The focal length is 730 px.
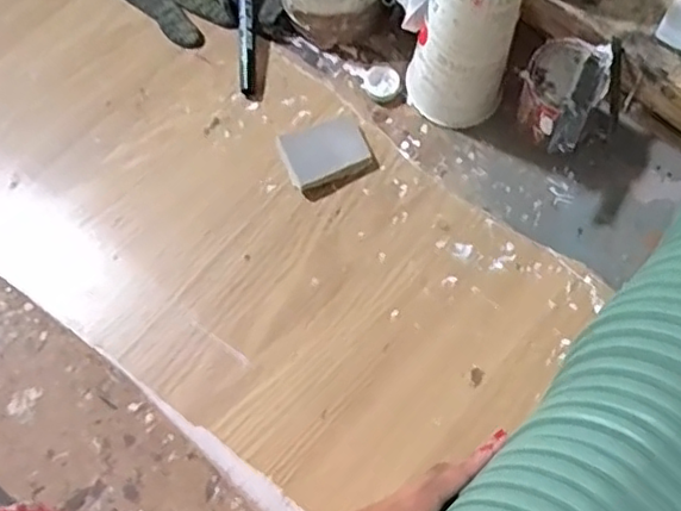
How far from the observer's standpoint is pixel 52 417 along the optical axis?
0.56m

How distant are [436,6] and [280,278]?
0.24 m

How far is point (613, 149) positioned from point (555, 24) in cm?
11.8

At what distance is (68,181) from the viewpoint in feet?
2.11

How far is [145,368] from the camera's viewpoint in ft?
1.88

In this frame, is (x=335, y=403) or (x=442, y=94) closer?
(x=335, y=403)

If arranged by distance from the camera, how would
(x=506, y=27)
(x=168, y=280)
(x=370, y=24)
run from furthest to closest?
(x=370, y=24)
(x=168, y=280)
(x=506, y=27)

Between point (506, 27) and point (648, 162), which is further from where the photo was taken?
point (648, 162)

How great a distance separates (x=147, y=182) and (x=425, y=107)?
245 millimetres

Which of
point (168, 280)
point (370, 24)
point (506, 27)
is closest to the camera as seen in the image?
point (506, 27)

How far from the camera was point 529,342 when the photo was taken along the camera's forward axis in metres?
0.56

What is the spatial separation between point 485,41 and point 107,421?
39.7 cm

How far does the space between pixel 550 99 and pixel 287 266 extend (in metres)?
0.25

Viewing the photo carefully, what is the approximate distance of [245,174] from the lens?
629mm

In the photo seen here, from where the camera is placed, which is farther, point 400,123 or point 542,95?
point 400,123

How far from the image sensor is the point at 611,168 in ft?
2.03

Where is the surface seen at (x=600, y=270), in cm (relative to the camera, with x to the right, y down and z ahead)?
(21.6, 1.3, 58.9)

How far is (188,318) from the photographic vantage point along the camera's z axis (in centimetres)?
58.7

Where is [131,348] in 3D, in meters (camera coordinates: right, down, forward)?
(-0.159, 0.073, 0.578)

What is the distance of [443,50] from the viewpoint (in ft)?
1.85

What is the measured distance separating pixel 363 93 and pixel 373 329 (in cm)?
22.1

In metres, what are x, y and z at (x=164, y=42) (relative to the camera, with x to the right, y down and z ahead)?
(-0.154, -0.189, 0.691)

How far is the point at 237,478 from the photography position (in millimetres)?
532
